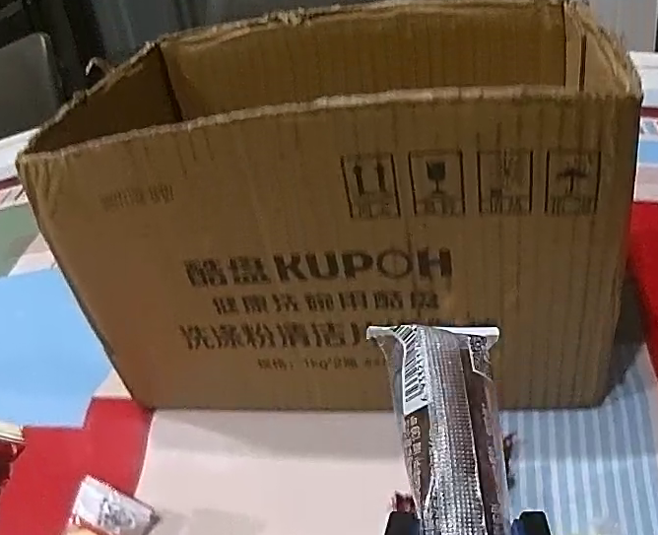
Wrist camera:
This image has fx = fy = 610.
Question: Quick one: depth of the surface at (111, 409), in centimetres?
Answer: 31.7 centimetres

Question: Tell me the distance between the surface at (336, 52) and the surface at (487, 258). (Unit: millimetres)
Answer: 166 millimetres

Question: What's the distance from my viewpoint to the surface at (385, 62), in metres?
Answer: 0.312 metres

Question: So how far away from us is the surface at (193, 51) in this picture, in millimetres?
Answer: 328 millimetres

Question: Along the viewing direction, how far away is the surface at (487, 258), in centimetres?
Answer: 20.5 centimetres

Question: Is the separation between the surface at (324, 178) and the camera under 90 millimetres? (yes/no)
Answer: no

